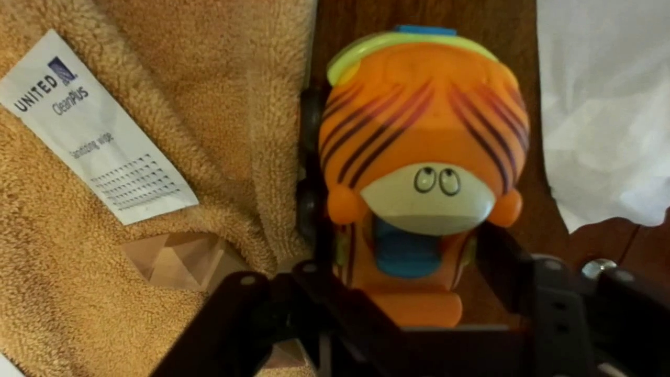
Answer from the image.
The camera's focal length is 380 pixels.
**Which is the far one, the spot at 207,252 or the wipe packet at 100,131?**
spot at 207,252

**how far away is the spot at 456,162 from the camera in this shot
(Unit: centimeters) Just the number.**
12.8

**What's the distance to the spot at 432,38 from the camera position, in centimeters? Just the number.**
13.4

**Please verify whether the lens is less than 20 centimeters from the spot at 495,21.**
Yes.

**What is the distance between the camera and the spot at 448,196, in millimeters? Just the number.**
129

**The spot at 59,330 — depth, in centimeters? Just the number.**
22.1

